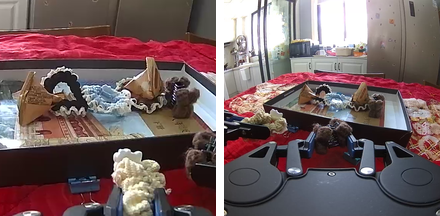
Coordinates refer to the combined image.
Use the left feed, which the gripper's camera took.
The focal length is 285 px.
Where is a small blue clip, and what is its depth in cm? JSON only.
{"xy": [84, 184], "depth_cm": 24.3}
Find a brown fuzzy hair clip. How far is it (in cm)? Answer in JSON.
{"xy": [214, 148], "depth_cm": 23.3}
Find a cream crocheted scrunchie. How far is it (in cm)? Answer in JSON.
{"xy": [139, 188], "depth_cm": 13.8}
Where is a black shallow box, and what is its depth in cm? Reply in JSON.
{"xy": [80, 155], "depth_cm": 23.7}
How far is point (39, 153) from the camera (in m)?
0.22
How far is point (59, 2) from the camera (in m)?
1.30
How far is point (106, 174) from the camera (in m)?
0.26
